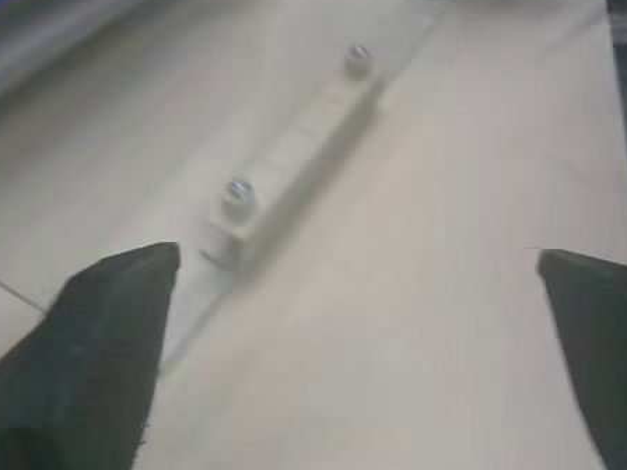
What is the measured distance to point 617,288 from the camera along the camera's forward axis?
0.247 feet

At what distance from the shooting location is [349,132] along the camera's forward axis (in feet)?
0.801

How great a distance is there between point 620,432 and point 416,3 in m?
0.294

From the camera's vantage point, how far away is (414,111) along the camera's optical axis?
0.838ft

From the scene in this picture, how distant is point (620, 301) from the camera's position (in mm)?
74

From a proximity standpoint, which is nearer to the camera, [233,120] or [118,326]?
[118,326]

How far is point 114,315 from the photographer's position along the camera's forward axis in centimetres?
7.1

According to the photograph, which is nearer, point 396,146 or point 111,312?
point 111,312

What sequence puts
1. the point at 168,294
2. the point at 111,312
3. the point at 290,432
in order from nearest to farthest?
the point at 111,312, the point at 168,294, the point at 290,432

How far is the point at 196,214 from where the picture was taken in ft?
0.694

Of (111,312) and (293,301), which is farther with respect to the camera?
(293,301)

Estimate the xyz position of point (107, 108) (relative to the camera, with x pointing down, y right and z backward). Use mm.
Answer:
(-56, -91, -244)

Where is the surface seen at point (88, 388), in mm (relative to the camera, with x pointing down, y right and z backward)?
(18, -26, -64)

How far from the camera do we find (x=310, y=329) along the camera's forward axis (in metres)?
0.187

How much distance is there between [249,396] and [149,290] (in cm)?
9.6

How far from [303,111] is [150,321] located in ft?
0.582

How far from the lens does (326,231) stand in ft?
0.689

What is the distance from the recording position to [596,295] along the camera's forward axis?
80mm

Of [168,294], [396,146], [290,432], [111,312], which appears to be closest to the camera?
[111,312]

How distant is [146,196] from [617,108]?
22.9 centimetres

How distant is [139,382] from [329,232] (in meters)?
0.137

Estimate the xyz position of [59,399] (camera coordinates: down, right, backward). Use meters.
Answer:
(0.018, -0.027, -0.060)
